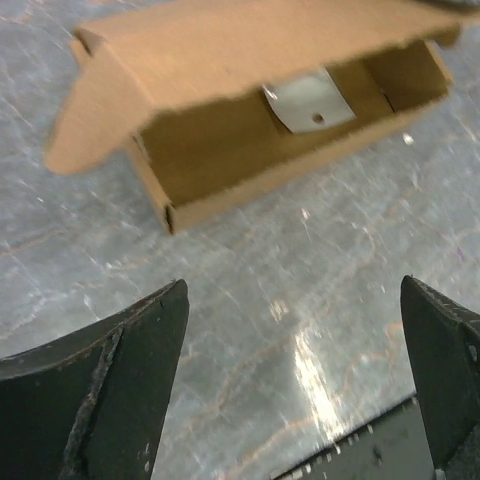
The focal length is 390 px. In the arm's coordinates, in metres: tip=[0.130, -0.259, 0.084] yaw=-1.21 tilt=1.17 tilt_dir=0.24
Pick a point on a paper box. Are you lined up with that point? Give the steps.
Paper box: pixel (216, 117)
Going straight down, the gripper lands at: (257, 312)
Gap right in the picture ≈ -0.030 m
Gap up in the picture ≈ 0.115 m
Picture right, in the arm's axes = (cos(yaw), sin(yaw)) = (cos(-1.21), sin(-1.21)) = (0.353, -0.936)
Picture up, in the arm's axes = (-sin(yaw), cos(yaw)) = (0.936, 0.353)
Move = gap right · picture right + gap up · picture up = -0.030 · (0.353, -0.936) + 0.115 · (0.936, 0.353) = (0.097, 0.069) m
Goal = tip + move = (0.130, -0.259) + (0.097, 0.069) = (0.227, -0.190) m
Distance to move = √(0.097² + 0.069²) = 0.119 m
Lined up (within 0.02 m)? 0.119 ≥ 0.02, so no
